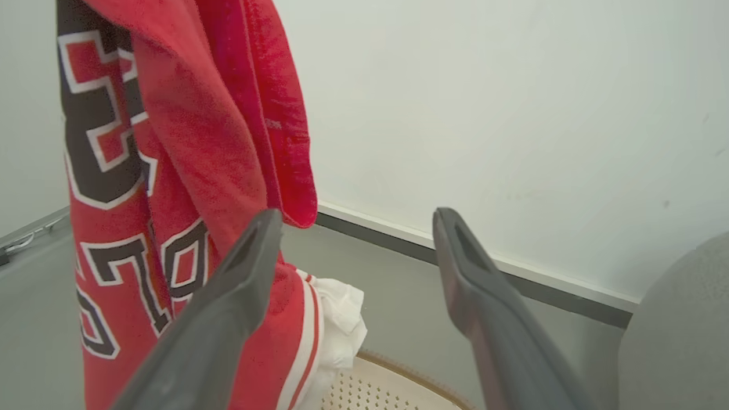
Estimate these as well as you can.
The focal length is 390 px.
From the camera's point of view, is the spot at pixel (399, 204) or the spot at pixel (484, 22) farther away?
The spot at pixel (399, 204)
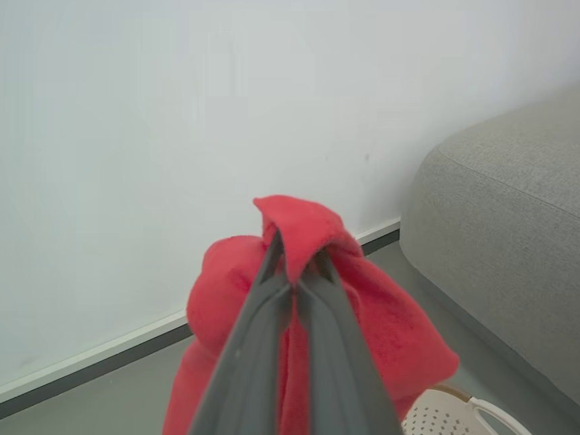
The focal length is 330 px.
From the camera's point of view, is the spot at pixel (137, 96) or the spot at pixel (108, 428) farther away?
The spot at pixel (108, 428)
